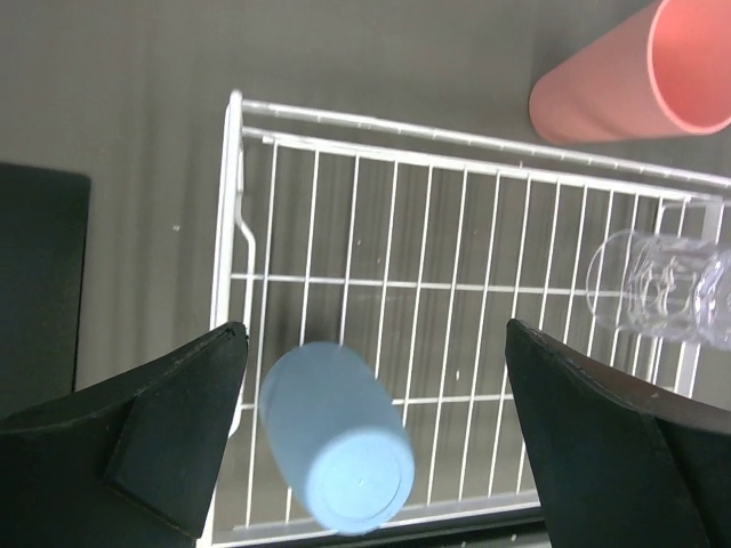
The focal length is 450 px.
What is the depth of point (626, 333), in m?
0.425
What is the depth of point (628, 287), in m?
0.326
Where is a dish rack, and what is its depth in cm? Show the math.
Location: (394, 240)
Endpoints: (412, 523), (480, 136)
Apparent span = sqrt((480 - 412)^2 + (523 - 136)^2) = 393 px
Actual span ≈ 30.3 cm
Distance = focal length * actual span / apparent span = 450 * 30.3 / 393 = 34.7 cm
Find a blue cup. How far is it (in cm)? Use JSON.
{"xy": [338, 440], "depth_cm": 19.4}
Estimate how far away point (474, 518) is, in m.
0.402
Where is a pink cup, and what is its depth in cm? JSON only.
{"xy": [587, 97], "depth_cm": 30.3}
